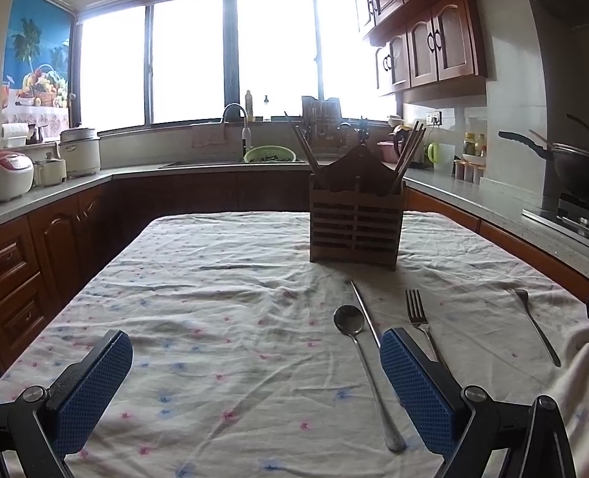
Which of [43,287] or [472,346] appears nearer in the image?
[472,346]

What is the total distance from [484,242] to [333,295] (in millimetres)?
442

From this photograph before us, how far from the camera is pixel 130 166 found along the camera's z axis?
193.3 centimetres

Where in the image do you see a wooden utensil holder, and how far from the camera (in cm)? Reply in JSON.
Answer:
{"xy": [356, 227], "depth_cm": 46.4}

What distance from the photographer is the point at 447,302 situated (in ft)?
1.209

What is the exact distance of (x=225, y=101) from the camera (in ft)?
6.840

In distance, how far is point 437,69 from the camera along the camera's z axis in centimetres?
120.5

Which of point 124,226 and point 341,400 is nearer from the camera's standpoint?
point 341,400

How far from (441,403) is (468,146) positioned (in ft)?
5.429

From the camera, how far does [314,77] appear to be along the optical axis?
2.116 meters

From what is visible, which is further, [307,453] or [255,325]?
[255,325]

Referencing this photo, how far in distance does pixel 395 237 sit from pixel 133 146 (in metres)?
2.112

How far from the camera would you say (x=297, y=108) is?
2168 millimetres

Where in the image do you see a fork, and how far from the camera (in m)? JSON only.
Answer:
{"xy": [418, 313], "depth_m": 0.340}

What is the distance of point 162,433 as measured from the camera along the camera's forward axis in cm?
17.1

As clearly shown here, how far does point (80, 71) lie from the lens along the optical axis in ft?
5.877

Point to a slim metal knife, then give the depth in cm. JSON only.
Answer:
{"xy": [366, 313], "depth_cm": 34.3}

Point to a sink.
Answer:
(202, 163)

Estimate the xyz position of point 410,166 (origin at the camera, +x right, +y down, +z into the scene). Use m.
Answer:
(0.685, -0.415, 1.651)

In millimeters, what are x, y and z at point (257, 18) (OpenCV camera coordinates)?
(-225, -1735, 1919)

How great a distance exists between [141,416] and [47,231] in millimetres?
1131
